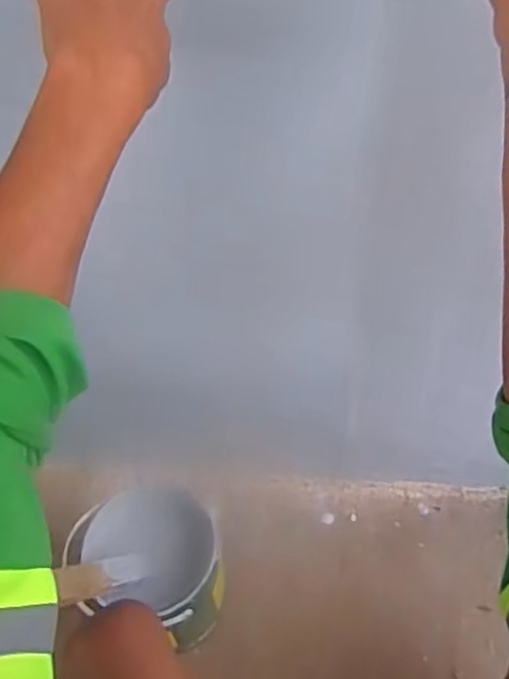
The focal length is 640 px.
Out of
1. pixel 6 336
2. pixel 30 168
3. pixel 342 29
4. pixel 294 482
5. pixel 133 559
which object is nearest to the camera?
pixel 6 336

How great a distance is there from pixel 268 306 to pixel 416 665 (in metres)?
0.55

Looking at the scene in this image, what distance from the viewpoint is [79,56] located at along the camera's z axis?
1.053ft

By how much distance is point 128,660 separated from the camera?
23.50 inches

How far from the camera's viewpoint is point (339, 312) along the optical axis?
1.03 metres

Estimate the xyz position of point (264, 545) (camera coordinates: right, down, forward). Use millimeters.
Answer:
(16, 315, 1003)

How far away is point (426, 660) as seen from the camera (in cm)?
88.1

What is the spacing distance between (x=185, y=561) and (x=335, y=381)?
37.9cm

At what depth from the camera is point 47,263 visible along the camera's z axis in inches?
11.94

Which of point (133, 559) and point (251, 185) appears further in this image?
point (251, 185)

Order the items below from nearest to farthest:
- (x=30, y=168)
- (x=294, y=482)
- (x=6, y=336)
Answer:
1. (x=6, y=336)
2. (x=30, y=168)
3. (x=294, y=482)

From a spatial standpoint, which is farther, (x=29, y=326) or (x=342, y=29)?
(x=342, y=29)

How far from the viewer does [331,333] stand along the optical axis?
105.5 cm

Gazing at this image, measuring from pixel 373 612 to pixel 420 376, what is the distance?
0.36 meters

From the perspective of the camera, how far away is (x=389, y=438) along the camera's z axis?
106.5cm

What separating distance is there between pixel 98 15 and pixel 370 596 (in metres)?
0.86

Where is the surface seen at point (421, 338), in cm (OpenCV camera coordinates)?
(26.9, -0.3, 103.2)

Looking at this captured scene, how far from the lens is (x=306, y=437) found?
1.09 meters

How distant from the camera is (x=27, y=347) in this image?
280mm

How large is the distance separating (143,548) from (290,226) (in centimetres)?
51.0

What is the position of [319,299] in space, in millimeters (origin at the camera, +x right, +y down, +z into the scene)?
(105, -66, 1036)

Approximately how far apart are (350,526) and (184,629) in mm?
292

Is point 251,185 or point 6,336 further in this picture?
point 251,185
